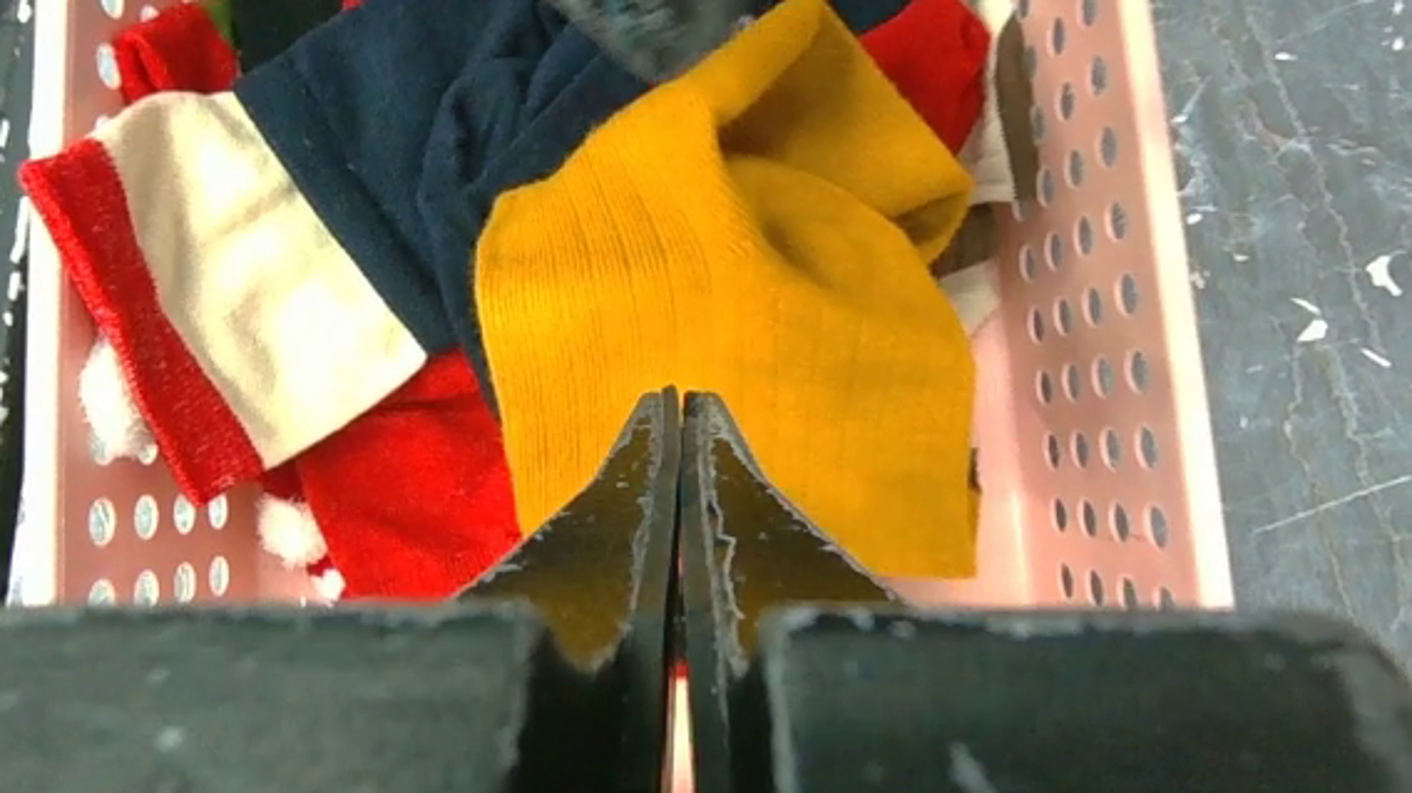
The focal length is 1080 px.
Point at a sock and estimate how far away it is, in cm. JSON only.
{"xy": [709, 262], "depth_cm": 17.6}
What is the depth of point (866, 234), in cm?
19.1
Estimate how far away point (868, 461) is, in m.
0.178
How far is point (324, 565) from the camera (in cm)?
24.9
